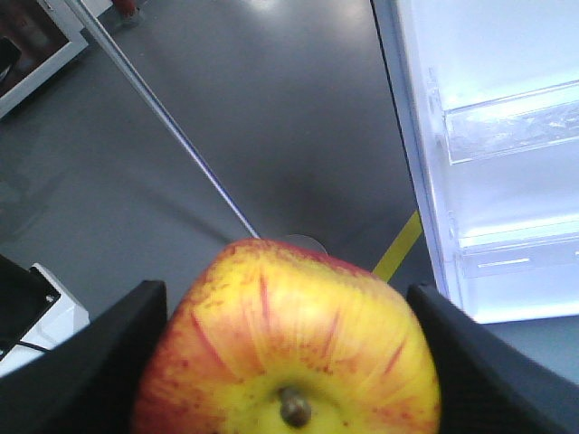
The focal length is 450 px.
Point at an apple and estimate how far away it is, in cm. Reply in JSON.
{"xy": [286, 339], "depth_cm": 8.6}
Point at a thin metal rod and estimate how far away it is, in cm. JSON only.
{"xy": [137, 81], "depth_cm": 83.8}
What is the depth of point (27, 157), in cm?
243.9
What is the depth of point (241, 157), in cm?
180.2
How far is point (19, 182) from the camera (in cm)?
230.7
